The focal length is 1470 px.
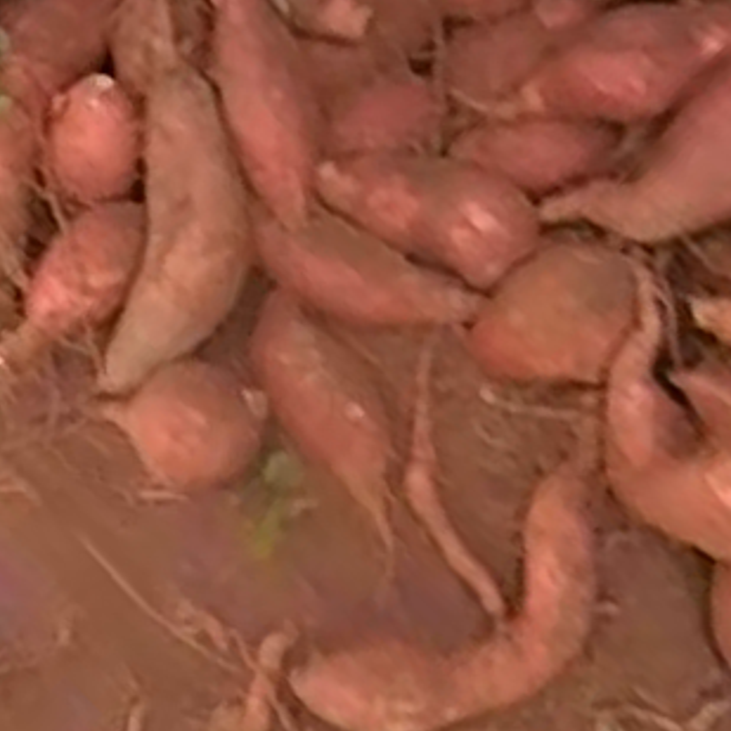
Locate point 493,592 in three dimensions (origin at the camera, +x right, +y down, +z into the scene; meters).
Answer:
(0.054, 0.097, 0.629)

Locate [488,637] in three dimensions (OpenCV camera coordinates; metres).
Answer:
(0.051, 0.114, 0.620)

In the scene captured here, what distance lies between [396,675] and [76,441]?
0.569 ft

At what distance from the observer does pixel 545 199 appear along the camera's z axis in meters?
0.678

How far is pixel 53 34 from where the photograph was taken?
658 mm

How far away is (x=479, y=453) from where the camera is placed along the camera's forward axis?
0.670 metres

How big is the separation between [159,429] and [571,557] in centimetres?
18.2

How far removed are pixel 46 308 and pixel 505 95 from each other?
0.229 m

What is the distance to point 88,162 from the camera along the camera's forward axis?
0.647 meters

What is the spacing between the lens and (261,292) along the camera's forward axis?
0.658 m

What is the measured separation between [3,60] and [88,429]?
0.170m

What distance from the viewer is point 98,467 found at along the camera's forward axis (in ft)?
2.098

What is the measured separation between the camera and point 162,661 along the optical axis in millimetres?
612

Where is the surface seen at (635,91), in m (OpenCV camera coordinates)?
(0.114, -0.117, 0.649)

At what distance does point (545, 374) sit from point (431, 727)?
16.2 centimetres

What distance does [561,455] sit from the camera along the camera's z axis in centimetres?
66.4

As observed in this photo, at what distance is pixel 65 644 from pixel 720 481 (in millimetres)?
274

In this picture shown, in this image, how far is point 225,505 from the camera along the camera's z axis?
2.095 feet
